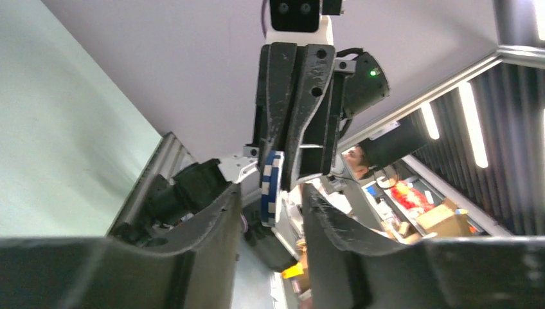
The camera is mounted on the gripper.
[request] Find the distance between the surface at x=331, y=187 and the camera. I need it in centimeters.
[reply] 105 cm
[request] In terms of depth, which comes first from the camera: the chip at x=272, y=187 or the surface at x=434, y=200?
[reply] the chip at x=272, y=187
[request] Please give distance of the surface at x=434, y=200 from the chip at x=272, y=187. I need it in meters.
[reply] 4.57 m
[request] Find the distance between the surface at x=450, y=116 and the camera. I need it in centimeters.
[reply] 327 cm
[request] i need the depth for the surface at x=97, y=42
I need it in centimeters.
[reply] 64 cm
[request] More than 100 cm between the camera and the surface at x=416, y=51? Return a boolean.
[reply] false
